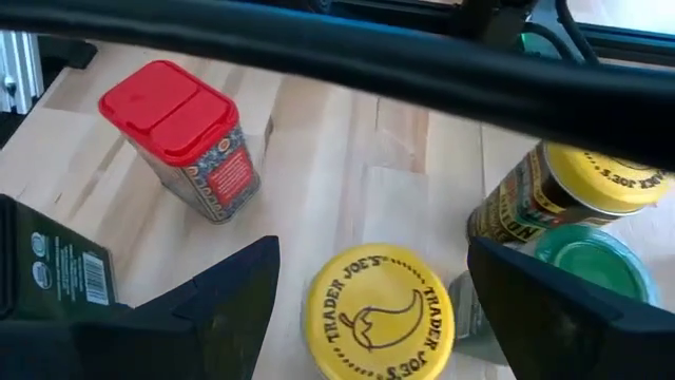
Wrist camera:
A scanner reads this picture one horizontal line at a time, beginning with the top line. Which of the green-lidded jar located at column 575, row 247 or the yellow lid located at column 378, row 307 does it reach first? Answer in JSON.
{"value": "the green-lidded jar"}
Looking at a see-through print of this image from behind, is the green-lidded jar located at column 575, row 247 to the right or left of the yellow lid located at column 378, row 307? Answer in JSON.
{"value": "left"}
